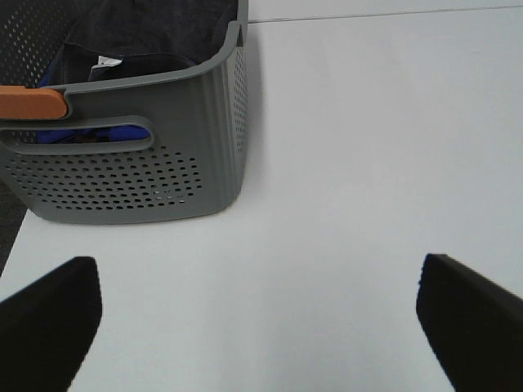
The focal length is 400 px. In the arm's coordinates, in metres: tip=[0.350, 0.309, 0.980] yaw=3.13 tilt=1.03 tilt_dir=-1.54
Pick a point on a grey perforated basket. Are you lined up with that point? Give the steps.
Grey perforated basket: at (171, 171)
Going straight down, the gripper lands: below the image
Gap right in the image ≈ -0.087 m
Gap up in the image ≈ 0.182 m
Image right, in the arm's axes = (cos(yaw), sin(yaw)) = (cos(3.13), sin(3.13)) = (-1.000, 0.012)
Image up, in the arm's axes = (-sin(yaw), cos(yaw)) = (-0.012, -1.000)
Move = gap right * image right + gap up * image up = -0.087 * (-1.000, 0.012) + 0.182 * (-0.012, -1.000) = (0.085, -0.183) m
Target = tip + move = (0.350, 0.309) + (0.085, -0.183) = (0.435, 0.126) m
Distance to move = sqrt(0.085^2 + (-0.183)^2) = 0.202 m
Lined up (within 0.02 m)? 0.202 >= 0.02, so no
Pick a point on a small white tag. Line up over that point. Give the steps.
Small white tag: at (108, 62)
Going straight down, the gripper lands: below the image
Gap right in the image ≈ -0.166 m
Gap up in the image ≈ 0.313 m
Image right, in the arm's axes = (cos(yaw), sin(yaw)) = (cos(3.13), sin(3.13)) = (-1.000, 0.012)
Image up, in the arm's axes = (-sin(yaw), cos(yaw)) = (-0.012, -1.000)
Move = gap right * image right + gap up * image up = -0.166 * (-1.000, 0.012) + 0.313 * (-0.012, -1.000) = (0.162, -0.315) m
Target = tip + move = (0.350, 0.309) + (0.162, -0.315) = (0.512, -0.006) m
Distance to move = sqrt(0.162^2 + (-0.315)^2) = 0.354 m
Lined up before the move (within 0.02 m)? 0.354 >= 0.02, so no
